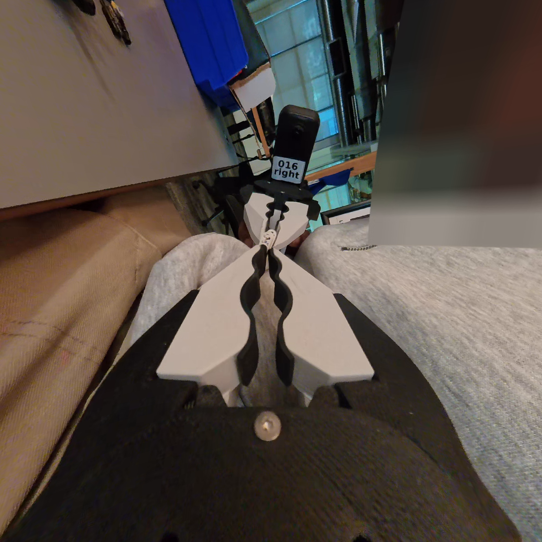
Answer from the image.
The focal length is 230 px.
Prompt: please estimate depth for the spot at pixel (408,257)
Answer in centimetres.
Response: I'd estimate 17.2 cm.

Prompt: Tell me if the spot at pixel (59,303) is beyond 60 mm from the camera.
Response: Yes

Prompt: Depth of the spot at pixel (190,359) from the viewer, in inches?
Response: Estimated at 2.7 in.

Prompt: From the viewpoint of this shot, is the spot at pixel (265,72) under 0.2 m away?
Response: No

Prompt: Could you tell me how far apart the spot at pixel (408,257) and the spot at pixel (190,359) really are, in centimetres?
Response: About 16.9 cm, straight-line.

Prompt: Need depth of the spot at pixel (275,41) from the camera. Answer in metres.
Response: Depth: 4.962 m.

